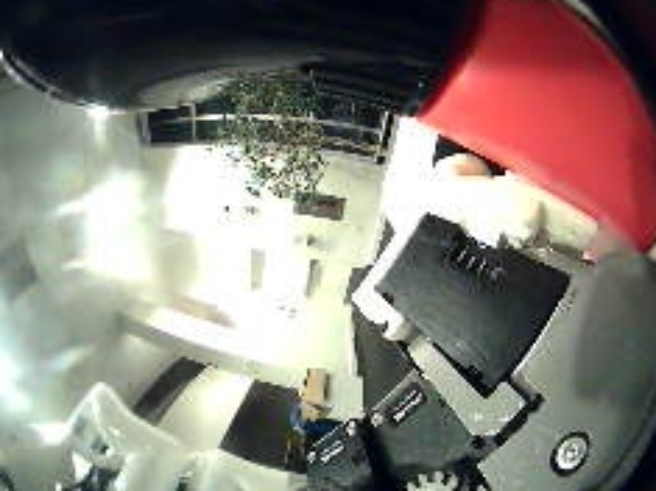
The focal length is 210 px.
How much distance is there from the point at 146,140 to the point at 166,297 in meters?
3.265

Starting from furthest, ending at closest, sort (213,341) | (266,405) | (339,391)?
(266,405)
(213,341)
(339,391)

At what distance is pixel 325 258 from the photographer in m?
3.423

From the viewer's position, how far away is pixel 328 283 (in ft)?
12.263

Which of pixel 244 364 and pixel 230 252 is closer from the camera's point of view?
pixel 244 364

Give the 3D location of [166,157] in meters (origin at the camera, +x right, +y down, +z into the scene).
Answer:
(-2.692, -1.581, 2.831)

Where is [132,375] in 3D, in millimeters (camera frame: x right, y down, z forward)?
(-3930, 2582, 2634)

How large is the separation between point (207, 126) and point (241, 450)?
5739 mm

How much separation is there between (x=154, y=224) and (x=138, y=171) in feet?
3.449

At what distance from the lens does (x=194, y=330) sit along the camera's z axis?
113.65 inches

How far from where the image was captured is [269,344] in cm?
301.5

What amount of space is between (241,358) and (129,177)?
11.952ft

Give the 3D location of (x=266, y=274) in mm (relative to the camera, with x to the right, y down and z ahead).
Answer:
(-1116, 528, 3710)

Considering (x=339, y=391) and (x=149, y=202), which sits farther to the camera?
(x=149, y=202)

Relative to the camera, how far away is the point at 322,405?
80.24 inches

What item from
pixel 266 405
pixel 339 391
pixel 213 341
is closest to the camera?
pixel 339 391

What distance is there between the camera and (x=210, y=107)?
9.095ft

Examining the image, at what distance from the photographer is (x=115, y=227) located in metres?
2.488

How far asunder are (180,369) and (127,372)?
4.866ft

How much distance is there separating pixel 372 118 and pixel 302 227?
208.4cm

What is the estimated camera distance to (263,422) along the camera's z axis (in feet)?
10.246

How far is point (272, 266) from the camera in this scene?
144.00 inches

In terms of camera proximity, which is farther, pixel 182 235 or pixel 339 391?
pixel 182 235
